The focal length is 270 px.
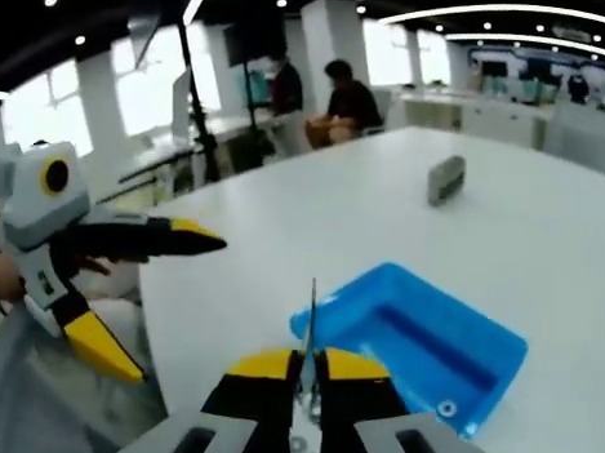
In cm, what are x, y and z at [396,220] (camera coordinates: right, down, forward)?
(15.9, -1.0, 44.6)

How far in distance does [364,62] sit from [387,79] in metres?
1.20

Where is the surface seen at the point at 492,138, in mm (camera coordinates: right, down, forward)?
(1694, -765, 1930)

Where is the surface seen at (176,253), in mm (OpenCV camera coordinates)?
(-103, 23, 208)

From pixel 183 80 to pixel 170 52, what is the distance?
3.51 meters

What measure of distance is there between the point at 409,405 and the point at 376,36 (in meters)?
5.40

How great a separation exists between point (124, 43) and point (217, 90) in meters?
1.77

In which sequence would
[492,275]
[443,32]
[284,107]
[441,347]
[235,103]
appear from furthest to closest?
[443,32]
[235,103]
[284,107]
[492,275]
[441,347]

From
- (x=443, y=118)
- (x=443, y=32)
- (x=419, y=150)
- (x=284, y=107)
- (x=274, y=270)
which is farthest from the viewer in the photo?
(x=443, y=32)

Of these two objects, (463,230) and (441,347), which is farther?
(463,230)

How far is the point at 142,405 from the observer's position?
0.20 m

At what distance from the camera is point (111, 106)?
3.06 m

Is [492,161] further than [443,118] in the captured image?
No

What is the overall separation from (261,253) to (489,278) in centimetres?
32.8

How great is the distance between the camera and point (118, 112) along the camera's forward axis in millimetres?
3137

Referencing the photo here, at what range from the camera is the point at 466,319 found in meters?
0.19

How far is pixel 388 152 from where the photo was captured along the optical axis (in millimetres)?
798

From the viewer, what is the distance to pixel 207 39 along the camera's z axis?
3254mm

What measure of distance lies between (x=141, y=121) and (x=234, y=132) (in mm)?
2420

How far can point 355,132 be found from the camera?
6.350ft

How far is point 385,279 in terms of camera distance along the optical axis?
0.875 ft

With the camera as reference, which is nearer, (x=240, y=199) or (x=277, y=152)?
(x=240, y=199)

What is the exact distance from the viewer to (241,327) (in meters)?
0.29
